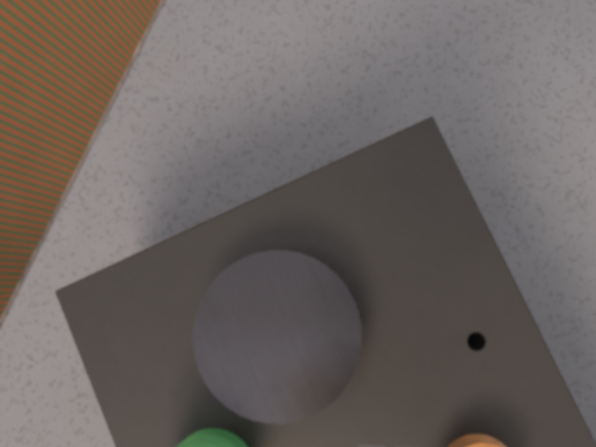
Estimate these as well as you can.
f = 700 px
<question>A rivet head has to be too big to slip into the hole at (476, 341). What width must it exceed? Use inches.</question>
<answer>0.2</answer>
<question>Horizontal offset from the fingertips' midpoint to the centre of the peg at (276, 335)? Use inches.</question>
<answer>1.5</answer>
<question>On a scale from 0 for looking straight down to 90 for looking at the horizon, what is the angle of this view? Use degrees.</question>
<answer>8</answer>
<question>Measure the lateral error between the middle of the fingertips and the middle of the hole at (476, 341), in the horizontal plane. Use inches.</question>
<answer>1.4</answer>
